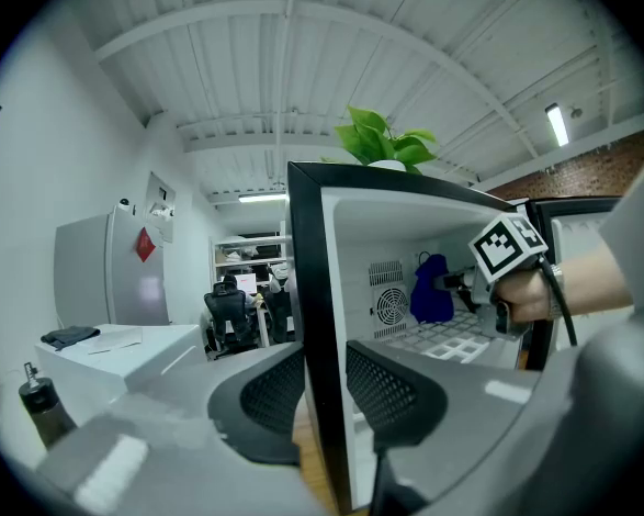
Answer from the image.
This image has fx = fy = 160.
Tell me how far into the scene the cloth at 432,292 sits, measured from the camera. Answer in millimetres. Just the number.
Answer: 281
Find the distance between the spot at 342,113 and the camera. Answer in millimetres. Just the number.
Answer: 1615
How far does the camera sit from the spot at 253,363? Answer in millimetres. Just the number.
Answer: 69
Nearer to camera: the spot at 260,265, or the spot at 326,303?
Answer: spot at 326,303
